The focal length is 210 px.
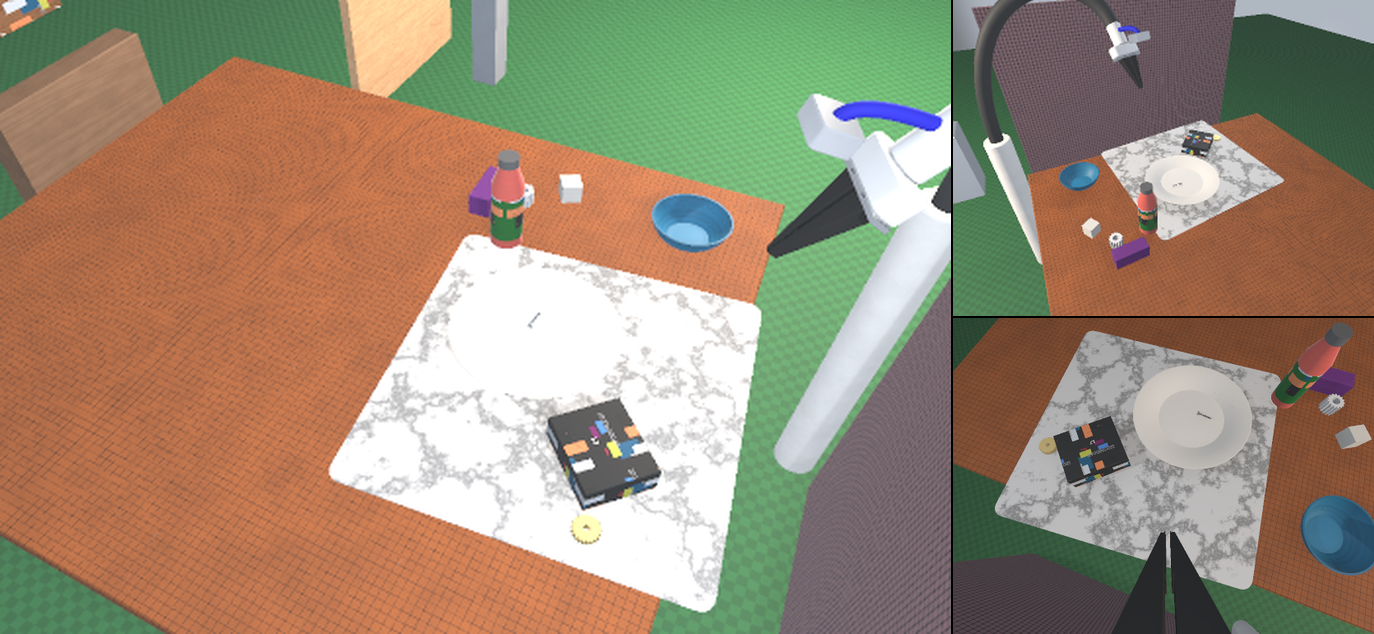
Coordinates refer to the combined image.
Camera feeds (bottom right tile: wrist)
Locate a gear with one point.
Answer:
[1046,447]

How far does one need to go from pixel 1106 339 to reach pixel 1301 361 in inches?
15.56

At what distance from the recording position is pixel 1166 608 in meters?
0.93

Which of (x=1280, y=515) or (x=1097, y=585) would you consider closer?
(x=1280, y=515)

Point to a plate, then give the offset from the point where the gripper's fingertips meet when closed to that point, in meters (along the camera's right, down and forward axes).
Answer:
[1181, 423], offset (0.032, -0.143, 0.272)

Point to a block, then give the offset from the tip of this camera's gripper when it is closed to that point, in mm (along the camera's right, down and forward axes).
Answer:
(1352, 437), offset (340, -111, 243)

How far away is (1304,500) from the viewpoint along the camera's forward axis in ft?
1.22

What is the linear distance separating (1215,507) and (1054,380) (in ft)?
1.36

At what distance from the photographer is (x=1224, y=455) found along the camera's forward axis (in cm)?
37.3

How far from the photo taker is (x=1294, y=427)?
41.4 cm

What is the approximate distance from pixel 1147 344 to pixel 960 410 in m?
0.40

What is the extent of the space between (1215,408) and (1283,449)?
0.15 m

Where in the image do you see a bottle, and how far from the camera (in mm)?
(1311, 365), 329 mm

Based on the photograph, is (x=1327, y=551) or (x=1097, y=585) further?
(x=1097, y=585)

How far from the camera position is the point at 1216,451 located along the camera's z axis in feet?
1.25

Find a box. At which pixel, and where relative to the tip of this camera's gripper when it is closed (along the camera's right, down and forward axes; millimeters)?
(1091, 451), offset (-124, -81, 216)

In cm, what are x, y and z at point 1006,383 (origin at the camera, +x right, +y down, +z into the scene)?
(-32.6, -19.1, 42.9)

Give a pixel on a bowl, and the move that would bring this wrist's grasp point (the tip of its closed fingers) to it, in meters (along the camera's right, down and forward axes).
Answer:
(1338, 535), offset (0.293, 0.059, 0.217)

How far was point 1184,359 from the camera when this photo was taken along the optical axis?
0.46m

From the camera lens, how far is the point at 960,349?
1334mm

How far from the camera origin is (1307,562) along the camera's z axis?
13.38 inches

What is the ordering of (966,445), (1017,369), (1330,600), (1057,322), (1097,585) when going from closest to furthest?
(1330,600)
(966,445)
(1017,369)
(1057,322)
(1097,585)

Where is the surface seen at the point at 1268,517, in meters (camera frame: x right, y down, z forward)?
(0.182, 0.072, 0.360)
